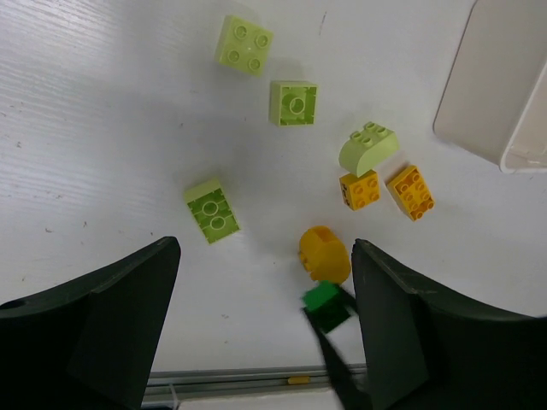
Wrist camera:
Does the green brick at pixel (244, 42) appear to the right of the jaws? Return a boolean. false
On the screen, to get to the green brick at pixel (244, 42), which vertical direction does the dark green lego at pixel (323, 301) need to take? up
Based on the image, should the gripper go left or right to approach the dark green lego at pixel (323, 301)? right
